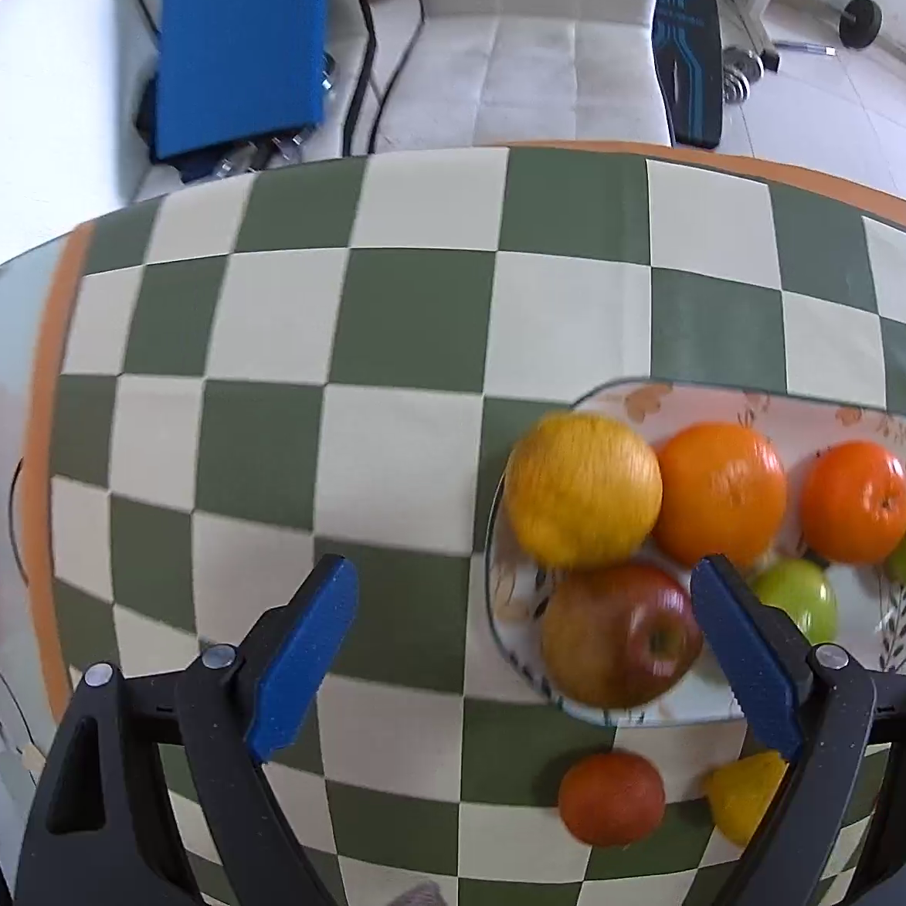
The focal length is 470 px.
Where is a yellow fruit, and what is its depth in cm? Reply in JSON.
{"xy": [580, 503], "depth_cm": 15.0}
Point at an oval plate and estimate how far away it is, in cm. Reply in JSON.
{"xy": [885, 618], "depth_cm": 20.4}
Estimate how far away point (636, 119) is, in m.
0.568
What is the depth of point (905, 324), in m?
0.234
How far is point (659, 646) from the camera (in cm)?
15.3
